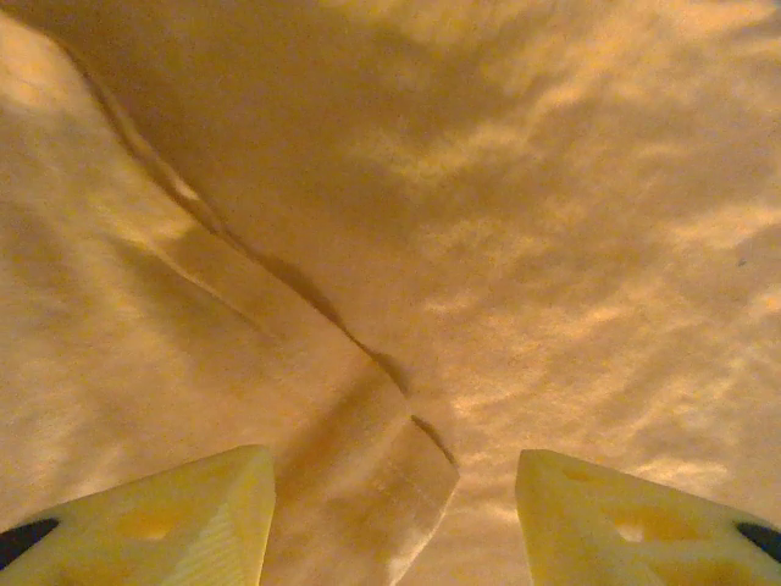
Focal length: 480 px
[request] which direction should the robot hand go, and how much, to face the cloth near [519, 192] straight on
Use cm. Roughly is fine.
[reply] right: 4 / up: 4
[request] What's the approach distance from the fingertips to the cloth near [519, 192] in cm? Roughly is fine. Just the number.
[reply] 7
